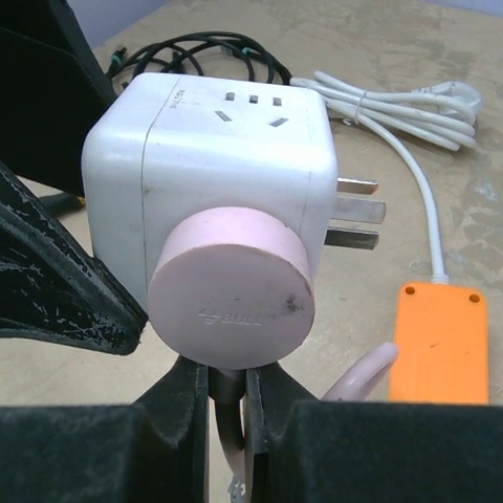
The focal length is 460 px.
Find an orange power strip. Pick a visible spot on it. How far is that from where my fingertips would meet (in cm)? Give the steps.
Where the fingertips would meet: at (228, 338), depth ~ 14.8 cm
Orange power strip: at (440, 337), depth ~ 25.7 cm
Ahead = object depth - fingertip depth = 25.7 - 14.8 = 10.9 cm
Right of the fingertips ~ 11.9 cm
Down from the fingertips ~ 1.9 cm
Distance = sqrt(ahead**2 + right**2 + down**2) = sqrt(10.9**2 + 11.9**2 + 1.9**2) = 16.2 cm
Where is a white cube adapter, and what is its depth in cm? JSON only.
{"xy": [209, 159], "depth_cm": 9.7}
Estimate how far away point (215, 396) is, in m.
0.10
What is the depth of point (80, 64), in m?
0.14
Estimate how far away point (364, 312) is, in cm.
31.0
